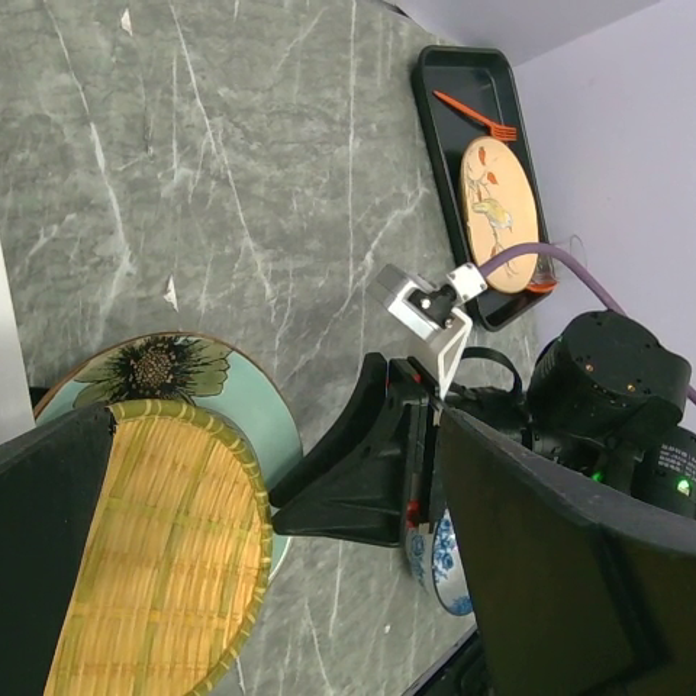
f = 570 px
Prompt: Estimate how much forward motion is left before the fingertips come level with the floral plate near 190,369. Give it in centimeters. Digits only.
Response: 13.5

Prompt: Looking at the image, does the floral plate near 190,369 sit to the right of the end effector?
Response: No

